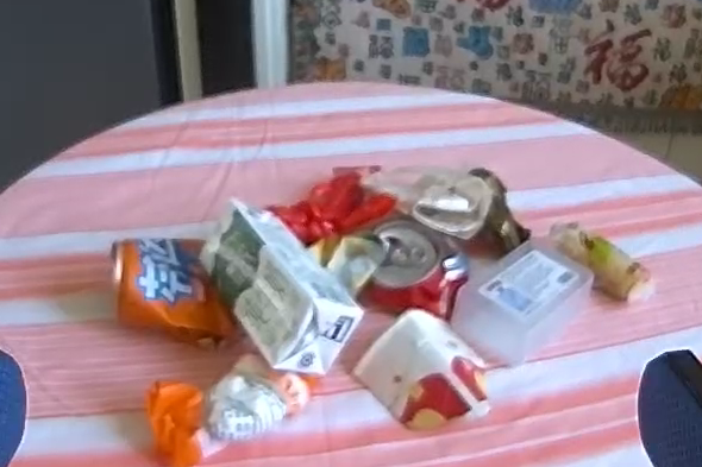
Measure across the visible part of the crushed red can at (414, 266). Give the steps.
Real size ~ 5.9 cm
Opposite edges: (381, 263), (467, 273)
Size in pixels = sqrt((467 - 381)**2 + (273 - 263)**2) = 87 px
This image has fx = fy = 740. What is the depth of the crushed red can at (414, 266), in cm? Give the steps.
Depth = focal length * real size / size in pixels = 740 * 5.9 / 87 = 50.2 cm
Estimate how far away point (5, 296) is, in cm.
47.0
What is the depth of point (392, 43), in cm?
115.3
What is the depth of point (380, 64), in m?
1.17
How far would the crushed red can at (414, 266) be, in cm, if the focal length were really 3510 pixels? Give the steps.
Depth = focal length * real size / size in pixels = 3510 * 5.9 / 87 = 238.0 cm
